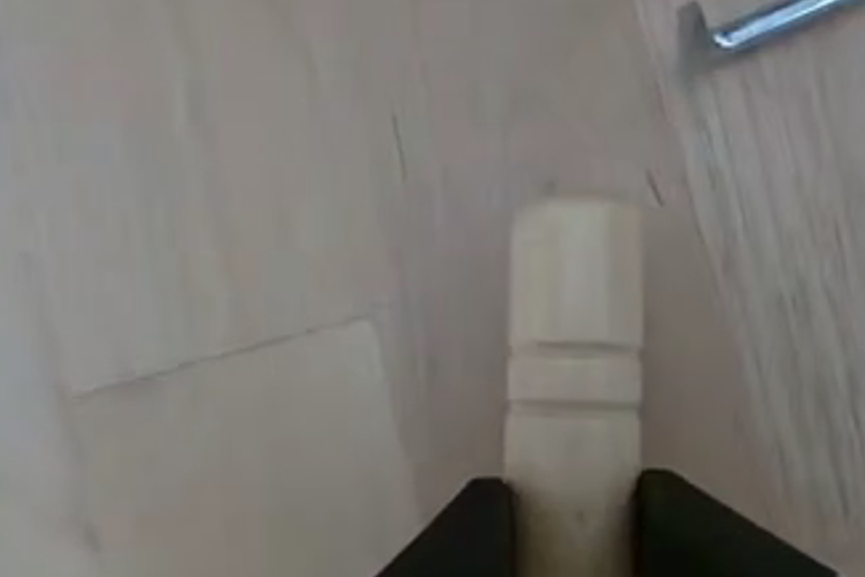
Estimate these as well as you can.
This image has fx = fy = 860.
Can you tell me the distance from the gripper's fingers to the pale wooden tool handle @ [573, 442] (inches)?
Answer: 0.6
